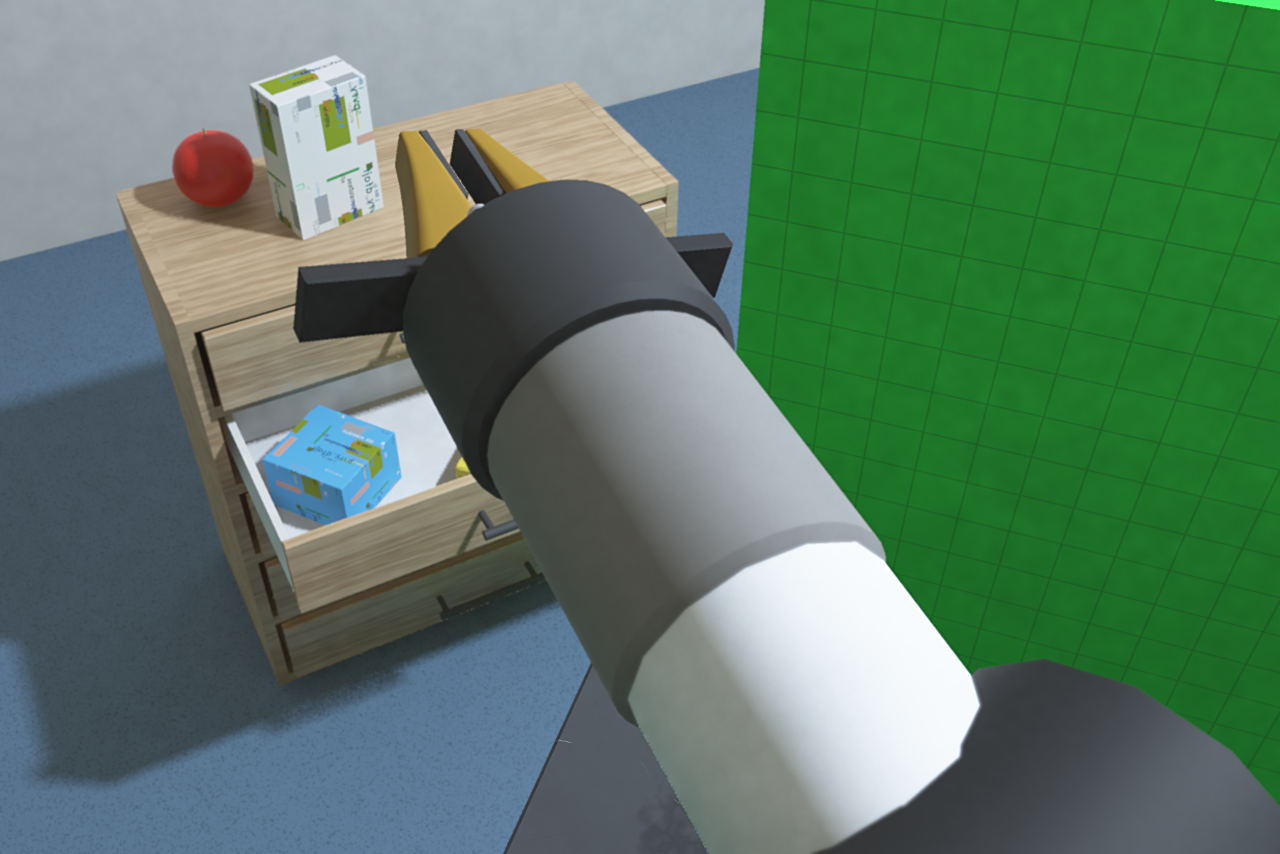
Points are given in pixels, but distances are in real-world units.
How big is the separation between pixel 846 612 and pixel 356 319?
0.437 feet

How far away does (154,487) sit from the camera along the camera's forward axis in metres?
1.891

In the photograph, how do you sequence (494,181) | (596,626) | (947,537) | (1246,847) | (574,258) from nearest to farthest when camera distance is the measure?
1. (1246,847)
2. (596,626)
3. (574,258)
4. (494,181)
5. (947,537)

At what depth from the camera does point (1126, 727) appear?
194 millimetres

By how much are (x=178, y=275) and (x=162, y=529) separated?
2.086ft

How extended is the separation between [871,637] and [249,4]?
89.42 inches

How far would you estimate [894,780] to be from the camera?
7.62 inches

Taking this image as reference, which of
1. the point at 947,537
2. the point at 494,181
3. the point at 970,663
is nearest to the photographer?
the point at 494,181

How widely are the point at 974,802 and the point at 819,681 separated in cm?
3.0

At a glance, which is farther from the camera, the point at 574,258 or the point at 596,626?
the point at 574,258

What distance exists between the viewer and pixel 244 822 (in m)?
1.498

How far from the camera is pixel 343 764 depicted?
5.105 ft

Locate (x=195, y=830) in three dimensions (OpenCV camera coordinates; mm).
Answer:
(-508, 461, 1490)

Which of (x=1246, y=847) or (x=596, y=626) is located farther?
(x=596, y=626)

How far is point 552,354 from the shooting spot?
0.256m

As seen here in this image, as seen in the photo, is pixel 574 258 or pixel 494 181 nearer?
pixel 574 258

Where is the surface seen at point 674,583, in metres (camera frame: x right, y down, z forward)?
(0.006, 0.027, 0.221)

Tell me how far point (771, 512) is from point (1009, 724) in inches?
2.07

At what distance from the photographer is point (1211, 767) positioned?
18.9 centimetres

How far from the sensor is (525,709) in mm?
1617

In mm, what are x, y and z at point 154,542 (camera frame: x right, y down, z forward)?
(-675, 161, 1813)

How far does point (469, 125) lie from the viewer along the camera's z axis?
5.030ft

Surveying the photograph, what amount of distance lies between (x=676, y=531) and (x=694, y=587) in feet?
0.035
